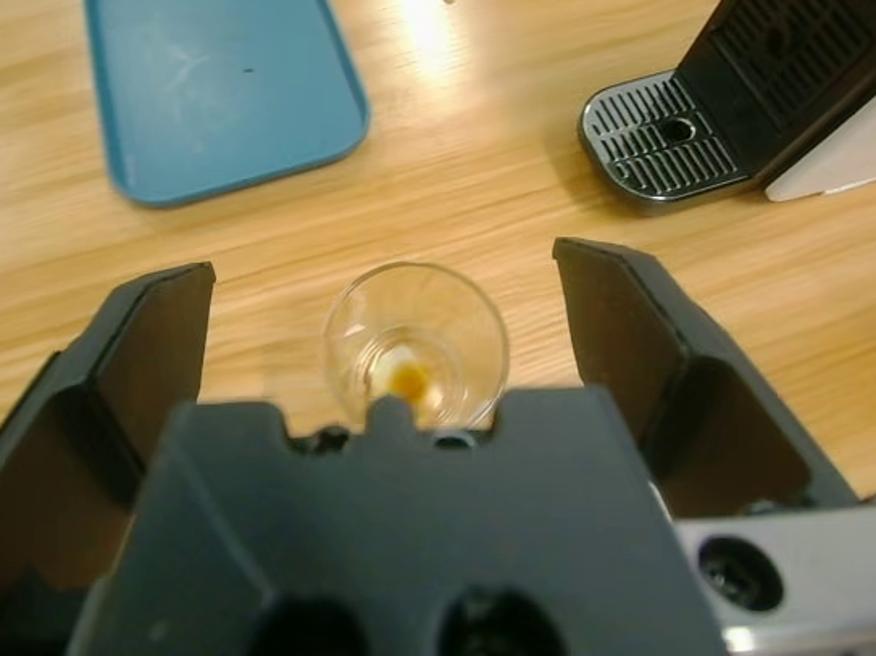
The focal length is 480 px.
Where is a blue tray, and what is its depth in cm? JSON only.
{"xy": [229, 87], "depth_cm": 32.9}
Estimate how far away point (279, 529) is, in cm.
4.6
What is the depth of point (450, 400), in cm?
25.3
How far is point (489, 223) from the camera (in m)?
0.289
